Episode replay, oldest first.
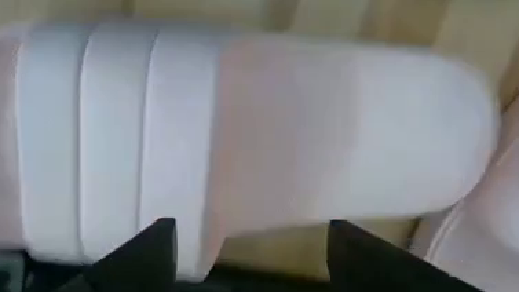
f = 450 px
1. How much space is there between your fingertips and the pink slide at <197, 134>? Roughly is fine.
0.05 m
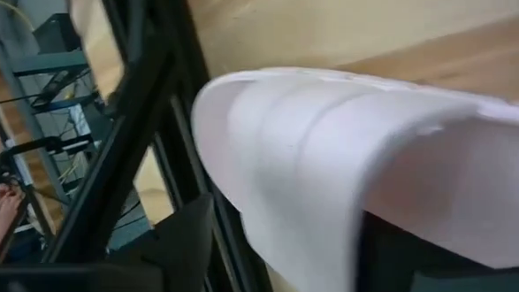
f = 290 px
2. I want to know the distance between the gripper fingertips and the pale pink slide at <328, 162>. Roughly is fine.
0.04 m
